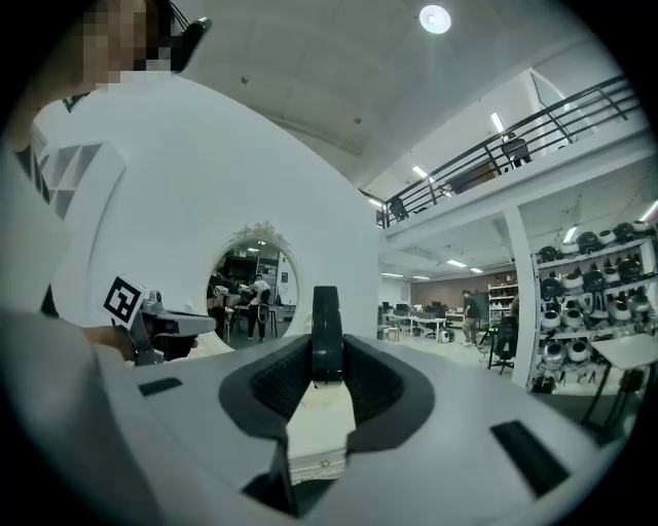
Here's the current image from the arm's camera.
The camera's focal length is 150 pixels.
I want to know how far the surface at [364, 290] is from the camera.
40.9 inches
Please identify which of the black cap seen at [327, 337] and the surface at [434, 316] is nearest the camera.
the black cap seen at [327, 337]
How far away does the surface at [337, 212] sit from the point where this was shot?
40.6 inches
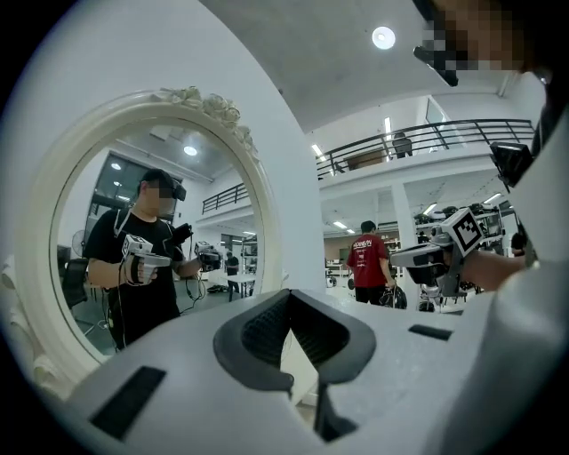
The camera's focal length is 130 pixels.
I want to know how far the surface at [305, 211] is from the camera.
26.3 inches
Please identify which of the surface at [328, 140] and the surface at [254, 201] is nearest the camera.
the surface at [254, 201]
How far away does the surface at [333, 131] sit from the point where this was shot?
146.9 inches
